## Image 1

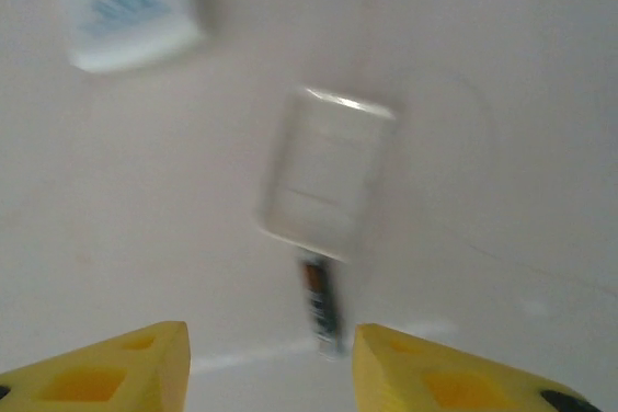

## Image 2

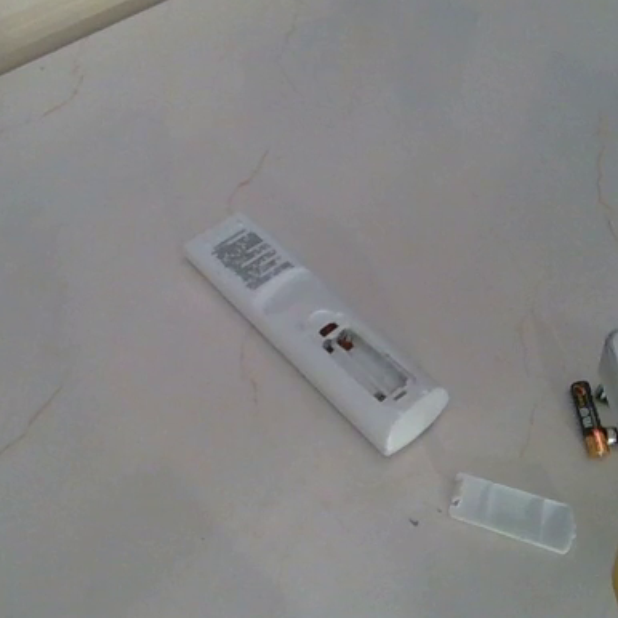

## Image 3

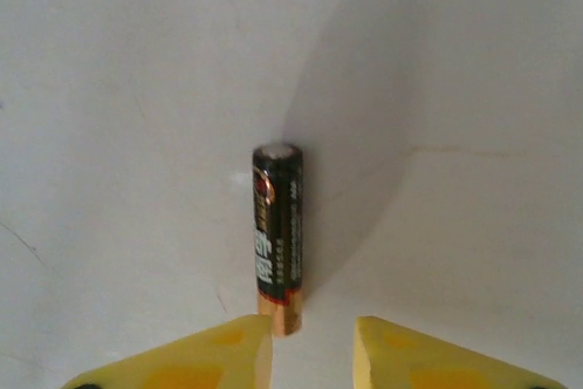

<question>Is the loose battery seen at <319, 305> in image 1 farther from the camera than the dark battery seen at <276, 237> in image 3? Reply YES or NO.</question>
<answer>YES</answer>
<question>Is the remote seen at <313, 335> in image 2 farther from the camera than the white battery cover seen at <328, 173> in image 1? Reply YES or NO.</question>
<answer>YES</answer>
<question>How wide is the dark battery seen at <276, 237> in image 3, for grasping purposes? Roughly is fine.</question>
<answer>1 centimeter</answer>
